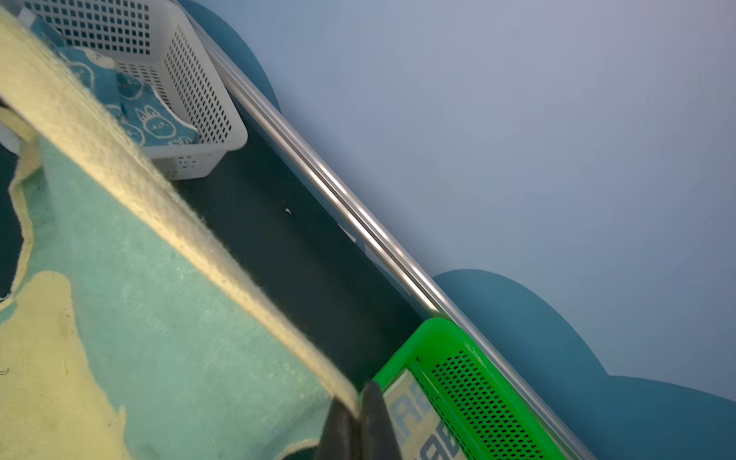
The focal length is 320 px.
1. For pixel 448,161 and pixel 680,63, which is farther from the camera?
pixel 448,161
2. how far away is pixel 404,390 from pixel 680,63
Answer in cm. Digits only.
45.0
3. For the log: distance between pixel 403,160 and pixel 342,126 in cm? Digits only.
12.1
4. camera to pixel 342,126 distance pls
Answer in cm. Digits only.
53.5
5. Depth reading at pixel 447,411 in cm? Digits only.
50.3
